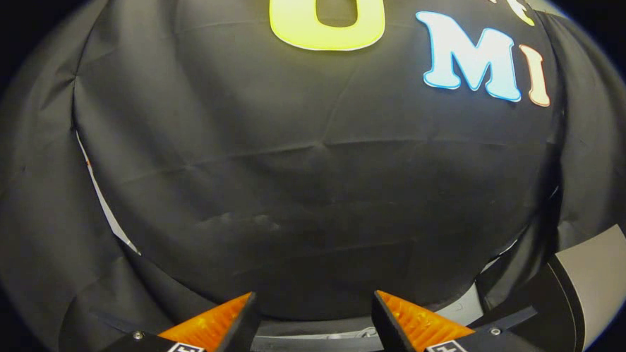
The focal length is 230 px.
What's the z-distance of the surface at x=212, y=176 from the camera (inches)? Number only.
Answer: 20.8
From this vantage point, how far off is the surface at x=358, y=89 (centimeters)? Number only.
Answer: 53.2
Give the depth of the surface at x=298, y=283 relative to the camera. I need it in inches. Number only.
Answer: 27.9
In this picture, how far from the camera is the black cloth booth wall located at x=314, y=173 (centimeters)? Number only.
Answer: 59.6
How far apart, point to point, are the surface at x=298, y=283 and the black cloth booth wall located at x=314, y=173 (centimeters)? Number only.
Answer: 44.5
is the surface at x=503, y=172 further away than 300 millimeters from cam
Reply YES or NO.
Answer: YES.
